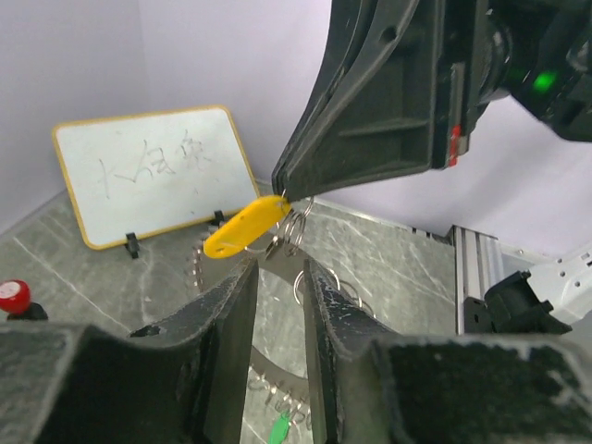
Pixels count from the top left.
Distance of the spot at (511, 320) from the lens (centimetres)? A rough figure will do. Leave out the unit. 44
Can you tell if the spot at (202, 80) is closer to the camera than the spot at (41, 310)? no
In terms of depth, which comes first from the camera: the spot at (382, 251) or the spot at (541, 321)? spot at (541, 321)
The spot at (485, 19) is how far from the spot at (541, 321) (centimetres)? A rough figure will do. Leave out the unit. 38
I'd like the distance from the camera to the spot at (424, 204). Use centimetres. A rough figure will do. Leave out the unit. 75
how far apart the spot at (382, 251) and the spot at (202, 80)
Use centimetres. A rough figure will do. Leave out the unit. 49
How far into the scene is the spot at (485, 19), counting from the camera (centimetres)? A rough figure will do. Leave out the unit. 16
